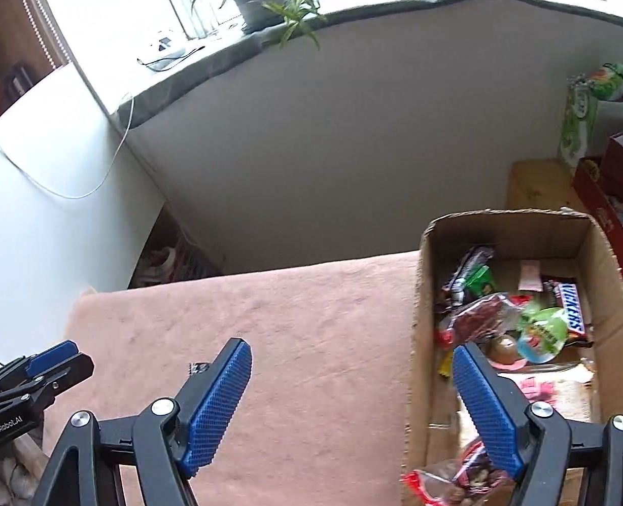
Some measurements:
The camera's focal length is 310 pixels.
the spot at (483, 10) z-depth: 389 millimetres
the spot at (429, 482) depth from viewpoint: 131 millimetres
the spot at (243, 109) z-depth: 630 millimetres
est. distance the spot at (334, 272) to the spot at (297, 355): 98 millimetres
spatial distance the spot at (472, 463) to the spot at (243, 109): 706 millimetres
the spot at (334, 272) depth beyond the spot at (472, 463): 208 millimetres
depth of the spot at (297, 355): 291 millimetres
3D dist the spot at (429, 482) to the spot at (483, 10): 694 millimetres
